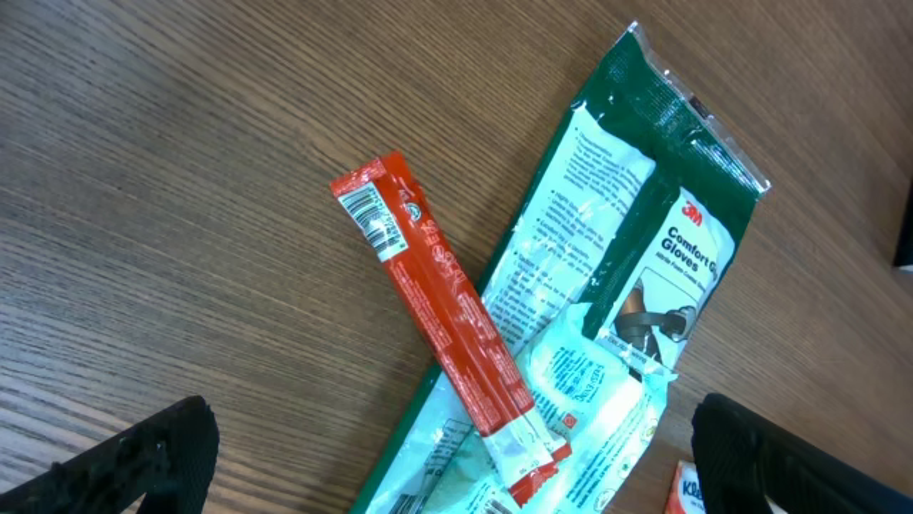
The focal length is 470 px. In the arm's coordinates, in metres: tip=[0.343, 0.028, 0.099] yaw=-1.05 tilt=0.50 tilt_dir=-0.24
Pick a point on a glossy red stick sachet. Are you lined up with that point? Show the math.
Glossy red stick sachet: pixel (442, 321)
Spot straight below the gripper: (362, 310)
Error right in the image ≈ 0.029 m
Error up in the image ≈ -0.002 m
Image right, in the arm's axes = (cos(yaw), sin(yaw)) = (cos(-1.05), sin(-1.05)) = (0.498, -0.867)
Image up, in the arm's axes = (-sin(yaw), cos(yaw)) = (0.867, 0.498)
Move = error right × image right + error up × image up = 0.029 × (0.498, -0.867) + (-0.002) × (0.867, 0.498) = (0.013, -0.026) m
Target = tip + move = (0.343, 0.028) + (0.013, -0.026) = (0.356, 0.002) m
Length of the move = √(0.013² + (-0.026)²) = 0.029 m
Lined up (within 0.02 m)? 0.029 ≥ 0.02, so no
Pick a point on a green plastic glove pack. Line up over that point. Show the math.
Green plastic glove pack: pixel (628, 271)
Spot straight below the gripper: (362, 310)
Error right in the image ≈ 0.130 m
Error up in the image ≈ 0.014 m
Image right, in the arm's axes = (cos(yaw), sin(yaw)) = (cos(-1.05), sin(-1.05)) = (0.498, -0.867)
Image up, in the arm's axes = (-sin(yaw), cos(yaw)) = (0.867, 0.498)
Move = error right × image right + error up × image up = 0.130 × (0.498, -0.867) + 0.014 × (0.867, 0.498) = (0.077, -0.106) m
Target = tip + move = (0.343, 0.028) + (0.077, -0.106) = (0.420, -0.078) m
Length of the move = √(0.077² + (-0.106)²) = 0.131 m
Lined up before moving (within 0.02 m)? 0.131 ≥ 0.02, so no
